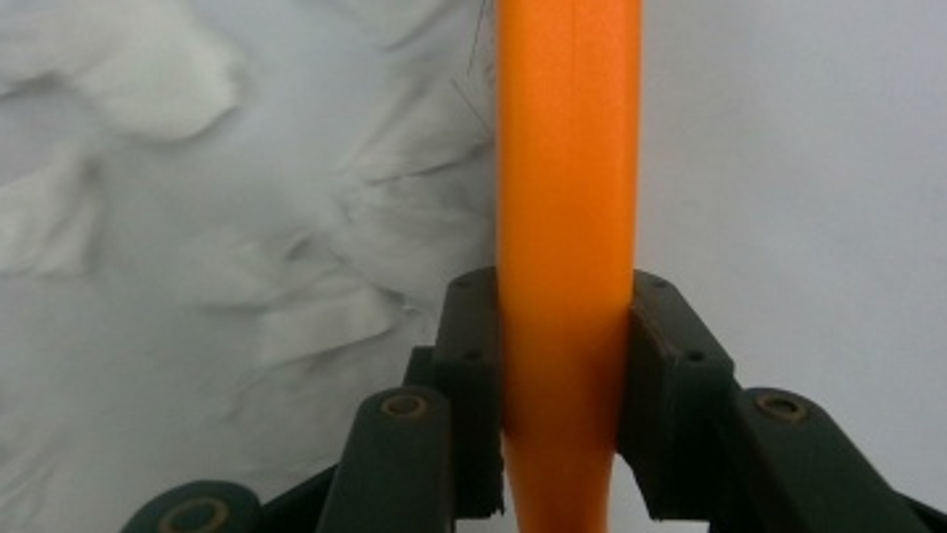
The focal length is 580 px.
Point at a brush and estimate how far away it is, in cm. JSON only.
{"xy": [568, 167], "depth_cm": 8.6}
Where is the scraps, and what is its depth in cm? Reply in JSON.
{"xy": [91, 59], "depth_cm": 14.2}
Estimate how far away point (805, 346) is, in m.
0.168
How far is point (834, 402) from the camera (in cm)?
16.8
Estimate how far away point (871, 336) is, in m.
0.169
